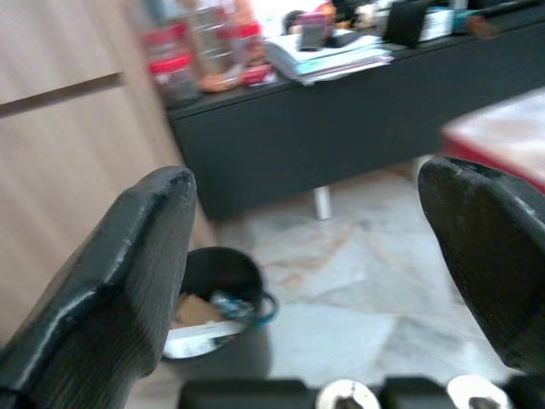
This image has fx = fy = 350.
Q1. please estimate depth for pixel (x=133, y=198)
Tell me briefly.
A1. Depth: 2.7 in.

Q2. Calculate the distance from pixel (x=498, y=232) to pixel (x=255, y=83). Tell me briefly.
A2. Roughly 34.0 in in a straight line.

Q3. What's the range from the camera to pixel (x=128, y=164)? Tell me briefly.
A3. 26.9 in.

